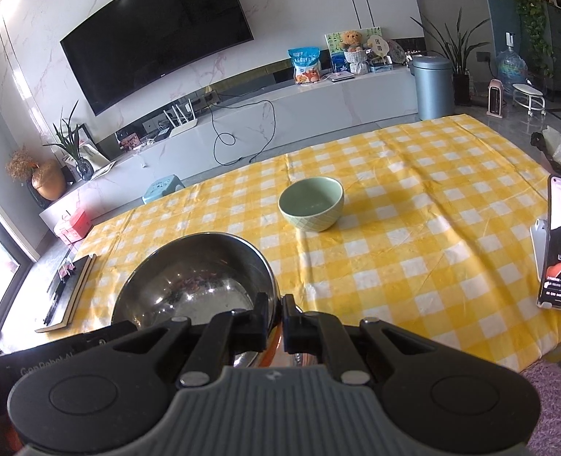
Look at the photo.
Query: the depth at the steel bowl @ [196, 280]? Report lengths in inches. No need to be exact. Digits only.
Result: 7
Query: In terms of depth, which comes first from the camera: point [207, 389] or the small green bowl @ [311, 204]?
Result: point [207, 389]
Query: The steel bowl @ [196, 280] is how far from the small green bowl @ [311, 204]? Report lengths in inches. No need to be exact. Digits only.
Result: 11
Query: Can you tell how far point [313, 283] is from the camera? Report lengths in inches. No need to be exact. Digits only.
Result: 14
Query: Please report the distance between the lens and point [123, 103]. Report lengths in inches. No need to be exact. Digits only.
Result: 62
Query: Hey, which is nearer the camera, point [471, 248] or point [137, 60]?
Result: point [471, 248]
